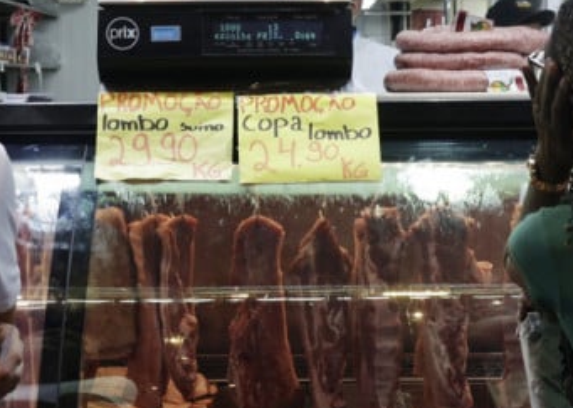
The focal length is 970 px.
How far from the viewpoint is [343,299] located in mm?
2414

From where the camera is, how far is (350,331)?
7.79 ft

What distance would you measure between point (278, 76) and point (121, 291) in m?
0.73

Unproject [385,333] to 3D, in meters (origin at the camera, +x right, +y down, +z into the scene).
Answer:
(0.24, 0.31, 2.37)

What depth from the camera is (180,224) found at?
2.35 meters

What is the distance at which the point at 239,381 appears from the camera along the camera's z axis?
2.34 meters

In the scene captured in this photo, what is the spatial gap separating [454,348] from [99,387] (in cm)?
84

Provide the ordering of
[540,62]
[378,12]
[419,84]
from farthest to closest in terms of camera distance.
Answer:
1. [378,12]
2. [419,84]
3. [540,62]

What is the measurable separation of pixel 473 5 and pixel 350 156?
1088 centimetres

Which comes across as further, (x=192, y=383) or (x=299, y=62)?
(x=192, y=383)

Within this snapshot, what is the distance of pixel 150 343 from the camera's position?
2.30 m

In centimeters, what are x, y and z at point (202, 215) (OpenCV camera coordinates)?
(-21, 3, 240)

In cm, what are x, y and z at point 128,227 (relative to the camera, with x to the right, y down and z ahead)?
(-38, 5, 232)

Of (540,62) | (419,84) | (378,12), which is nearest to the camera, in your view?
(540,62)

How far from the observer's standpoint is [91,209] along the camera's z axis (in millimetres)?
1911

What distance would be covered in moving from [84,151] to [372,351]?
34.9 inches

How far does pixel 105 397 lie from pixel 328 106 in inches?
36.2

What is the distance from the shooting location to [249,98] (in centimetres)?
188

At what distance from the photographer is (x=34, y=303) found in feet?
6.91

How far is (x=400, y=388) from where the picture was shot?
2.38 m

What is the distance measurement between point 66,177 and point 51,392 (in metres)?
0.41

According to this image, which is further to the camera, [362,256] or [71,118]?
[362,256]

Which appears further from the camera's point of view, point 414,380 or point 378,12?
point 378,12
